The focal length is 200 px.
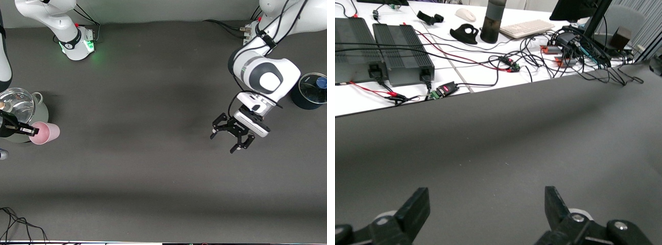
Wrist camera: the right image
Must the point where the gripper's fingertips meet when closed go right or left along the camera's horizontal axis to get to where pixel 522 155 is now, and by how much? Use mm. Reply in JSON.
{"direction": "right", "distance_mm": 65}

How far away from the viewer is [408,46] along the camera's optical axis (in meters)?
0.578

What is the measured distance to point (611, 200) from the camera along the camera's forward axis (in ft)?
1.549

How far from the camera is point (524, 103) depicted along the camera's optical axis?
630mm

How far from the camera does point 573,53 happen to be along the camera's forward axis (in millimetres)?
938

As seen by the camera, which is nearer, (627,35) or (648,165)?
(648,165)

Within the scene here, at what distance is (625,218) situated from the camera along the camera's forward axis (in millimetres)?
448

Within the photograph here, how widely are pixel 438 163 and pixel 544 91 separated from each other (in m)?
0.457

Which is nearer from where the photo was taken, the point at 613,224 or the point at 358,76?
the point at 613,224

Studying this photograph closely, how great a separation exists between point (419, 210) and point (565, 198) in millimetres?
386

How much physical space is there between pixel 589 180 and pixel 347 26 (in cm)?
78.5

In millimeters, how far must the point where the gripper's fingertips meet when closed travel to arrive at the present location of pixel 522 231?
254

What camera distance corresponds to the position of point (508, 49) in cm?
86.7

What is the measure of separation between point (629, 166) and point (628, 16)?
195.3 cm

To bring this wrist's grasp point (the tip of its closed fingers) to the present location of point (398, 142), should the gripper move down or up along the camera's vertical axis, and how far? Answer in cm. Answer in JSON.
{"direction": "up", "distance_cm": 2.4}

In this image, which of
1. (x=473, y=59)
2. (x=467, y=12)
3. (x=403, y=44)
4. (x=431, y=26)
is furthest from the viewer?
(x=467, y=12)

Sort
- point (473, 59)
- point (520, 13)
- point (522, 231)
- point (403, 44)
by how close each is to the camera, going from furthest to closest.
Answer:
point (520, 13) > point (473, 59) > point (403, 44) > point (522, 231)

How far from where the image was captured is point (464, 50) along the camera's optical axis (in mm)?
762

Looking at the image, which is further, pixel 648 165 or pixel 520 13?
pixel 520 13

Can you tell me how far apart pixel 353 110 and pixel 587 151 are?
1.988 feet

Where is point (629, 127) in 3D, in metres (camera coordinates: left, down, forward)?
(-0.459, 0.012, 0.700)

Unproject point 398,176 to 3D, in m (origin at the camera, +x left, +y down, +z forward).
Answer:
(0.194, 0.099, 0.376)

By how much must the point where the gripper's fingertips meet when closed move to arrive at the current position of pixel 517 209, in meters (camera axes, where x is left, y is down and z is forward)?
(-0.045, 0.109, 0.230)

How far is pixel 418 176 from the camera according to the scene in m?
0.385

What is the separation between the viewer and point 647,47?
116.5 centimetres

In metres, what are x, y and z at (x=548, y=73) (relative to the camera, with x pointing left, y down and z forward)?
(-0.199, -0.213, 0.819)

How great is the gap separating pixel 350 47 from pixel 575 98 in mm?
710
